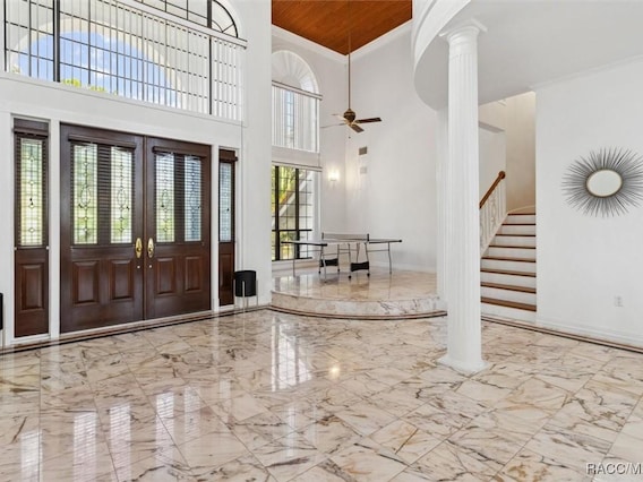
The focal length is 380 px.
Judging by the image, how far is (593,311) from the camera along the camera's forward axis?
453 cm

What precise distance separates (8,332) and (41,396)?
167 cm

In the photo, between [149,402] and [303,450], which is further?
[149,402]

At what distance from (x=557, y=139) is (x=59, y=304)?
6.18 m

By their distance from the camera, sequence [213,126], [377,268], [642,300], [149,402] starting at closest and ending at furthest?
[149,402] < [642,300] < [213,126] < [377,268]

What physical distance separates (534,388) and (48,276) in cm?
495

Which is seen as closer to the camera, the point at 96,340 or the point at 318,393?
the point at 318,393

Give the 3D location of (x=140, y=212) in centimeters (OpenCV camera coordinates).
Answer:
(-233, -37, 488)

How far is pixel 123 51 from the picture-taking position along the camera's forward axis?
4.94m

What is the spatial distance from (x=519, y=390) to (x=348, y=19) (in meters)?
8.31

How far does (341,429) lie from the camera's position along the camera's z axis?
2.45m

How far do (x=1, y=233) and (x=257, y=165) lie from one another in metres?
3.29

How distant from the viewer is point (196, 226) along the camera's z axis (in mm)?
5403

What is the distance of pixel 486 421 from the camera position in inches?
102

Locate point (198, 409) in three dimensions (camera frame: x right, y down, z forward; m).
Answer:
(-0.87, 1.19, 2.69)

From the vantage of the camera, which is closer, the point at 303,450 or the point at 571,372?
the point at 303,450

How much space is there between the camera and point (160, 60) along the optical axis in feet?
17.7

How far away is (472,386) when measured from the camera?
3.16 metres

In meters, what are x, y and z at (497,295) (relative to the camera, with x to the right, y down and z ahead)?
(2.60, 0.81, 5.80)

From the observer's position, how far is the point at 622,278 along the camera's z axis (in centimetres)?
431

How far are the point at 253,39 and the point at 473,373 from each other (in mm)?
5449

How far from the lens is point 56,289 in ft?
13.9

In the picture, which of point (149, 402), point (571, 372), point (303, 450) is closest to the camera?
point (303, 450)
